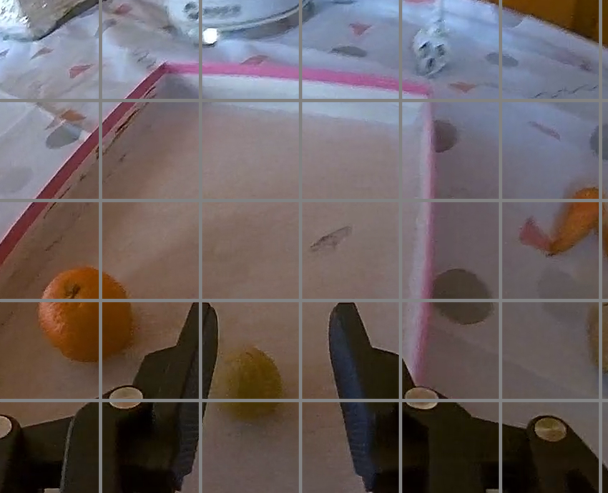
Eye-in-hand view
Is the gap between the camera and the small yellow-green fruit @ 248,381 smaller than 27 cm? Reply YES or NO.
YES
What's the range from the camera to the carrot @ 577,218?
21.4 cm
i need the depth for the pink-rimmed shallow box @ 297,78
27.1 cm
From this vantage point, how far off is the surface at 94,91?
32.2 cm
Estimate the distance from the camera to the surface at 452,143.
26.1 cm
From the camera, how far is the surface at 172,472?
6.8 cm
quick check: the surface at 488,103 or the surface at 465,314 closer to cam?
The surface at 465,314
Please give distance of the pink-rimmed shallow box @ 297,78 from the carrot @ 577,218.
19.5 cm
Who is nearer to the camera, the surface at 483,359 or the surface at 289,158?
The surface at 483,359
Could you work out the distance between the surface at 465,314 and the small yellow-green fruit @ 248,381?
10.2 cm
